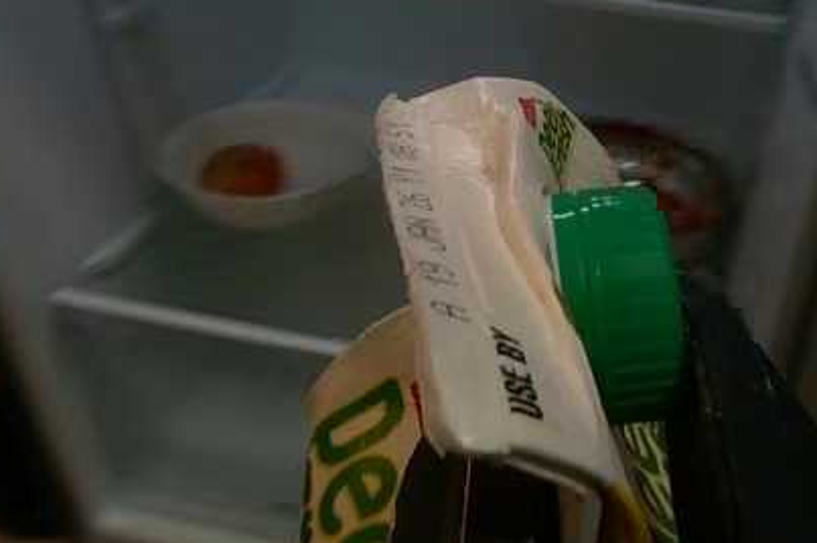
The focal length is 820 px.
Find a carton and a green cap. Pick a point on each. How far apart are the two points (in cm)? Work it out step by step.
Carton: pixel (465, 462), depth ≈ 6.8 cm
Green cap: pixel (615, 294), depth ≈ 8.2 cm
Gap in the image plane ≈ 1.8 cm
Depth gap = 8.2 - 6.8 = 1.4 cm
Total distance = sqrt(gap in the image plane^2 + depth gap^2) = sqrt(1.8^2 + 1.4^2) = 2.3 cm
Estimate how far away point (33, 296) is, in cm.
52.6
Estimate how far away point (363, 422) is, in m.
0.121
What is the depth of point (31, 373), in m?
0.538
